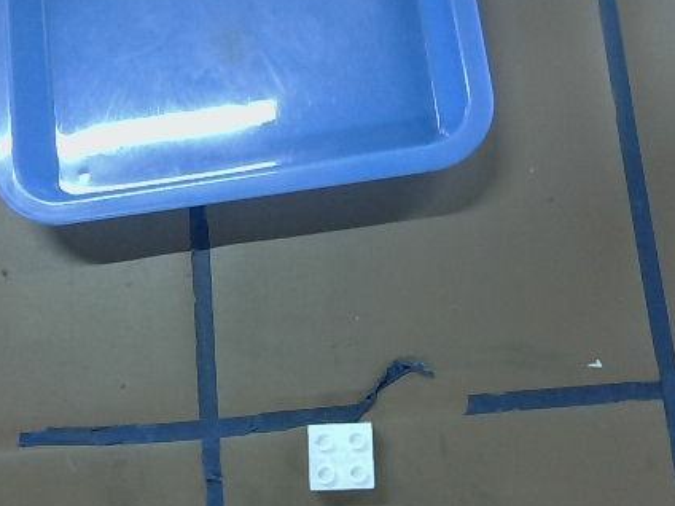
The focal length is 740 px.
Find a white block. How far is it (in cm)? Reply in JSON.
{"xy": [341, 449], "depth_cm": 36.2}
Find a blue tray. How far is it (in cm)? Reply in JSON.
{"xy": [174, 67], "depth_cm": 42.4}
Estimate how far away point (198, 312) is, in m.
0.398
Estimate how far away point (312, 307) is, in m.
0.396
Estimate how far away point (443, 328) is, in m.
0.390
